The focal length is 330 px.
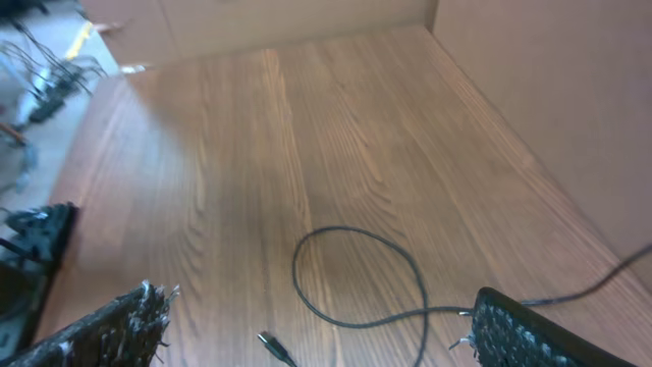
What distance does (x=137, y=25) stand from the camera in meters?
0.720

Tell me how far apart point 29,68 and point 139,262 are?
2996mm

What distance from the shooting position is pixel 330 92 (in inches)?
26.95

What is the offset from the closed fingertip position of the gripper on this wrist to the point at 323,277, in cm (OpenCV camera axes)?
(0.1, 9.1, 33.8)

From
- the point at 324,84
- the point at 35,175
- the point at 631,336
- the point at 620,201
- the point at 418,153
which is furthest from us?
the point at 35,175

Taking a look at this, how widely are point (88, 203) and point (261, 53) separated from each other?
0.494 m

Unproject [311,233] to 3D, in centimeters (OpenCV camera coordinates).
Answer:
(-1.7, 7.5, 47.4)

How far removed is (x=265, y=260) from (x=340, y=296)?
0.114m

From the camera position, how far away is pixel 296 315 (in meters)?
0.404

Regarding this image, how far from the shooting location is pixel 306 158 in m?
0.569

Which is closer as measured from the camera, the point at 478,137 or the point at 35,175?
the point at 478,137

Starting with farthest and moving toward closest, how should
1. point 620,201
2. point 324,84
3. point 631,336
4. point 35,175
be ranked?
1. point 35,175
2. point 324,84
3. point 620,201
4. point 631,336

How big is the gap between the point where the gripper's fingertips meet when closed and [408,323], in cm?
34.0

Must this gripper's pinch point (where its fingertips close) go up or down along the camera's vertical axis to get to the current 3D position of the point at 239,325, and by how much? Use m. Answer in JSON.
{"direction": "down", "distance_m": 0.140}

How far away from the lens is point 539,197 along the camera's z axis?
491 mm

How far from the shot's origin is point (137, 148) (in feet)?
2.015

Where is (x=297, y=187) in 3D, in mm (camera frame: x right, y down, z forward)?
(-40, 8, 531)

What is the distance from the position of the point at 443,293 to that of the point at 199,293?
0.313 metres

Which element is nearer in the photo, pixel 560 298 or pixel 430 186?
pixel 560 298

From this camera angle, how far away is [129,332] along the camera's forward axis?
75 millimetres

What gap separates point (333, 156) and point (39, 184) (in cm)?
198.1

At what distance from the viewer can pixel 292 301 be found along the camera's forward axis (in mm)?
415

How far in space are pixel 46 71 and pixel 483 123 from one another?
3.099m

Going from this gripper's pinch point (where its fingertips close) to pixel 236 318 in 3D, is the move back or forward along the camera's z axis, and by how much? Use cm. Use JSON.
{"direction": "forward", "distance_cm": 31.1}

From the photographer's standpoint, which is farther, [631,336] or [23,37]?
[23,37]

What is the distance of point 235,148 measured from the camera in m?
0.597

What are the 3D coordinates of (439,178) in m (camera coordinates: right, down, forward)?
(0.185, -0.005, 0.525)
